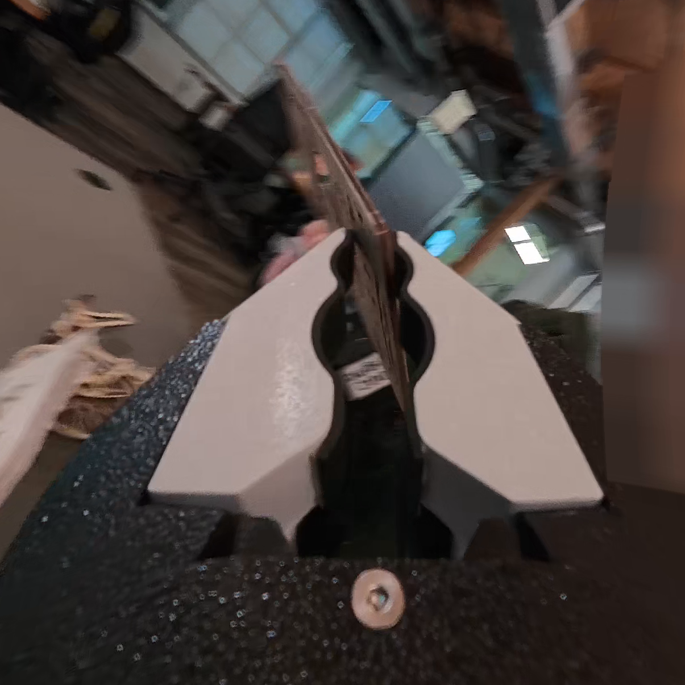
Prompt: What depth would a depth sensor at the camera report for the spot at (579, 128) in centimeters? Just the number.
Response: 387.8

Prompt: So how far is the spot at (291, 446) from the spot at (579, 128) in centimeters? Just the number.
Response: 485.6

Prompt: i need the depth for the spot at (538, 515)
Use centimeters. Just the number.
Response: 6.4

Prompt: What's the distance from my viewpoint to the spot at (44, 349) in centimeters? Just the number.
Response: 28.2

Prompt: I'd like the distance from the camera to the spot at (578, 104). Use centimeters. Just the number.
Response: 360.1

